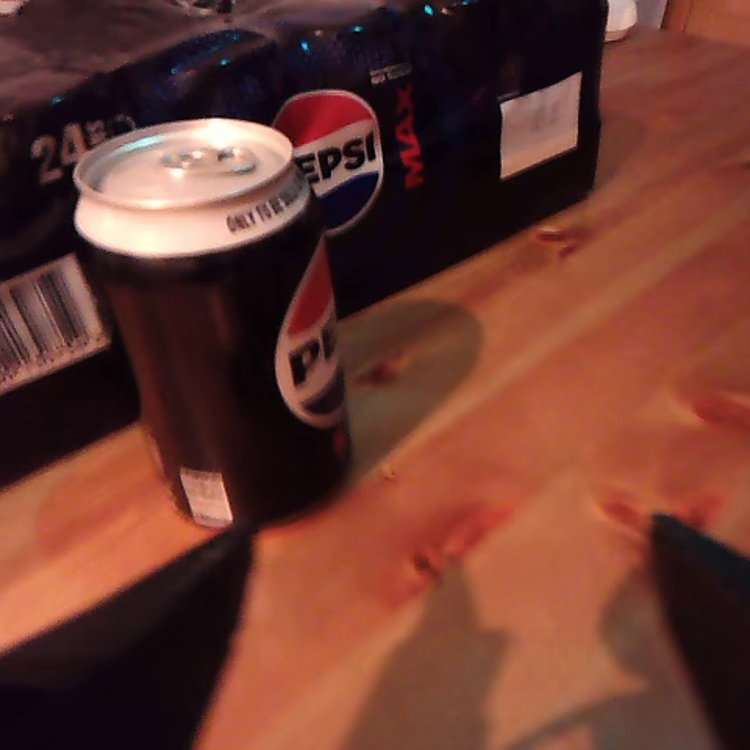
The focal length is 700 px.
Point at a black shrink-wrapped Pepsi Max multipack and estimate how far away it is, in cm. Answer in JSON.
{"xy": [439, 121], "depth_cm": 31.3}
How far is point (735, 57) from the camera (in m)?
0.63
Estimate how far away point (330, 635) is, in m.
0.20
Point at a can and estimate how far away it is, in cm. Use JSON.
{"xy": [197, 214], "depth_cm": 16.4}
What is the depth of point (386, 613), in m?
0.21
